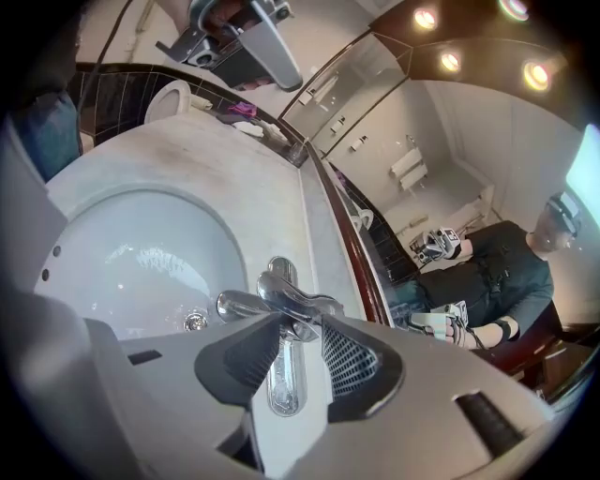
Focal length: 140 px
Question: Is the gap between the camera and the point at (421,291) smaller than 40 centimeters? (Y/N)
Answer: N

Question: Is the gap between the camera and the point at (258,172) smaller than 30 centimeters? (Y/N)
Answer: N

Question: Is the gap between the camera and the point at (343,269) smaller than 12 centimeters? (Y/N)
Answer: N

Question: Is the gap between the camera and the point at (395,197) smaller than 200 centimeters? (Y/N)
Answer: Y

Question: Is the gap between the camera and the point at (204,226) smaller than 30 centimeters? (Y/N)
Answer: Y

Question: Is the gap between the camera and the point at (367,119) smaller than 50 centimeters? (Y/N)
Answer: N

